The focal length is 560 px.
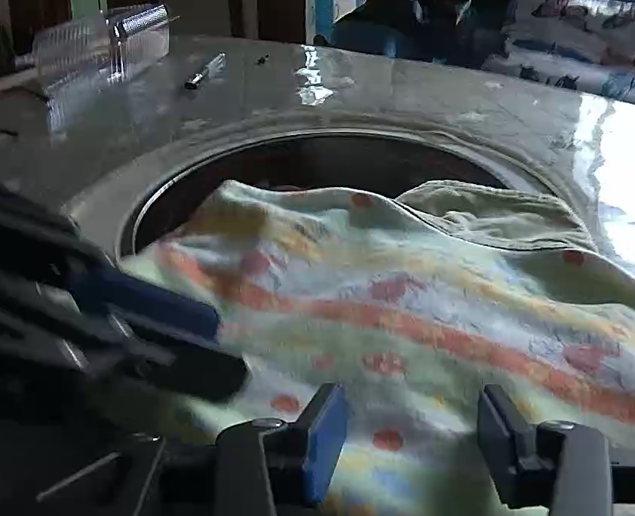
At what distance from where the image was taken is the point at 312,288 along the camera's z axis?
22.8 cm

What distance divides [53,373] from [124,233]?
0.712 feet

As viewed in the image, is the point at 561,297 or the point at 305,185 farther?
the point at 305,185

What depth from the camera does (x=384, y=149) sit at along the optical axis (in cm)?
40.3

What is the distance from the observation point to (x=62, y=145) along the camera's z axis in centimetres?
45.7

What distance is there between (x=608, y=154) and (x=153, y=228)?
1.084 feet

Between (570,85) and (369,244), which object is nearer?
(369,244)

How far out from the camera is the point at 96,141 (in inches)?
17.92

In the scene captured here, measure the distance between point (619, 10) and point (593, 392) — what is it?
1858 mm

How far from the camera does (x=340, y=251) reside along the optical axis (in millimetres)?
250

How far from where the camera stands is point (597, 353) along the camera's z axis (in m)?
0.18

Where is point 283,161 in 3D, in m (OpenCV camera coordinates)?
(-0.025, -0.069, 0.398)

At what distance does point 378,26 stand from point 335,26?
13.7 cm

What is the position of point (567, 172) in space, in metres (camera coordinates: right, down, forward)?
(0.171, -0.060, 0.357)

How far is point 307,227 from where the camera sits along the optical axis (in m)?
0.26

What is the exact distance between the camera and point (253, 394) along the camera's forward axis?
0.601 ft

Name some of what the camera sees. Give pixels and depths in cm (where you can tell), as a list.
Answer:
- clear plastic container (108, 47)
- garment (448, 302): 20.3 cm
- pen (203, 71): 59.3 cm

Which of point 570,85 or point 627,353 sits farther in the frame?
point 570,85
